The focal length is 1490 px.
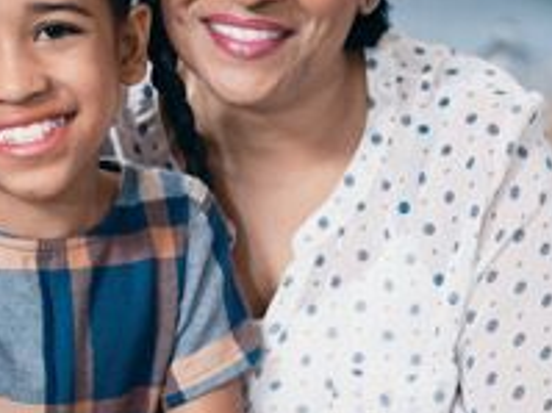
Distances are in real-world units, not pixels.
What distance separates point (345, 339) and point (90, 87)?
339 mm

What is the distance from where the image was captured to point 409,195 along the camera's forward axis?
1.28 m

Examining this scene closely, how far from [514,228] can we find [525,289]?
0.17ft

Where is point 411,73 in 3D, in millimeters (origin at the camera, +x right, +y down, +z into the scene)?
(121, -120, 1355)

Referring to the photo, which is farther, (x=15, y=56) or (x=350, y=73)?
(x=350, y=73)

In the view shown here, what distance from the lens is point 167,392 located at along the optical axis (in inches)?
45.5

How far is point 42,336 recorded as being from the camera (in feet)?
3.60

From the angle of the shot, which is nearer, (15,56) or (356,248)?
(15,56)

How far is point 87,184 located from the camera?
1136mm

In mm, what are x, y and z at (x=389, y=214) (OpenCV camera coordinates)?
(96, 7, 1282)

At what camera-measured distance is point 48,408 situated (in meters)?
1.09

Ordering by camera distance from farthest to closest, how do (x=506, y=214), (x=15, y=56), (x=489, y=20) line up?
(x=489, y=20) > (x=506, y=214) > (x=15, y=56)

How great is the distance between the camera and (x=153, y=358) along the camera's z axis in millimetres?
1148

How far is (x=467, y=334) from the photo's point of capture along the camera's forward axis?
1255mm

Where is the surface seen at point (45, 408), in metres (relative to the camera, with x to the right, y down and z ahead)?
(-0.17, 0.15, 1.09)

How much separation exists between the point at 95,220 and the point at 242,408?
8.1 inches

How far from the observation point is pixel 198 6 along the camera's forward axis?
1.19m

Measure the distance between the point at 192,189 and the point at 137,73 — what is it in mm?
108

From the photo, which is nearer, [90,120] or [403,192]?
[90,120]

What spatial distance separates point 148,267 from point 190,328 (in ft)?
0.19

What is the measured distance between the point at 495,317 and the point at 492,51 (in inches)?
87.5

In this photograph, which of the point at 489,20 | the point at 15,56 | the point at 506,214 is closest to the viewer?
the point at 15,56
